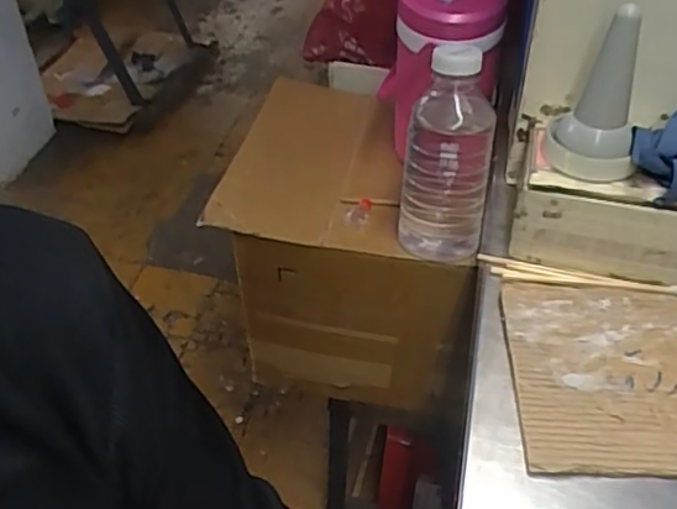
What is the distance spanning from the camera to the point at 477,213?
766mm

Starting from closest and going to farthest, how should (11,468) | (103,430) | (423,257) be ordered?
(11,468) → (103,430) → (423,257)

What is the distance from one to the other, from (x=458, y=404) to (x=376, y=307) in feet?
0.705

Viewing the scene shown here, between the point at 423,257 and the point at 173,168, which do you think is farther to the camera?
the point at 173,168

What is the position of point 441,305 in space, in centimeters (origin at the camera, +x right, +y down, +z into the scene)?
(12.1, 6.0, 81.7)

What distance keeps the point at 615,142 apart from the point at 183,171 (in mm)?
1659

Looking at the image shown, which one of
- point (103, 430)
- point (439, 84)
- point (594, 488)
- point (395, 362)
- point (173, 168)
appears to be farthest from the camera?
point (173, 168)

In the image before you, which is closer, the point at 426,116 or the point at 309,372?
the point at 426,116

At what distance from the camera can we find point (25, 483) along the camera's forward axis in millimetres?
203

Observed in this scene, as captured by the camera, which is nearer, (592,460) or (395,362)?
(592,460)

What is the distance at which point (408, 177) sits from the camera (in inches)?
29.82

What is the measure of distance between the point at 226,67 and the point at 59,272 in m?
2.581

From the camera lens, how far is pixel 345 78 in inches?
42.11

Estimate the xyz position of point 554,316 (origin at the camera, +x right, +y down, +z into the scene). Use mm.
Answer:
(180, 52, 583)

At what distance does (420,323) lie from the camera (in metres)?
0.846

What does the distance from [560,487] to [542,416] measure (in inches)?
2.13

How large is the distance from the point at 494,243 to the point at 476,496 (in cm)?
34.5

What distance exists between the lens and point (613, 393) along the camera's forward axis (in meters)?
0.531

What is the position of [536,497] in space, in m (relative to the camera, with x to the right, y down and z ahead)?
(0.134, 0.164, 0.473)

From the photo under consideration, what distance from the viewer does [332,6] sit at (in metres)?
1.020

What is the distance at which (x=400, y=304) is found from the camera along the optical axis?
827mm

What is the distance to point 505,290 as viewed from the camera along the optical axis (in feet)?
1.997

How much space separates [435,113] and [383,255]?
16.5cm
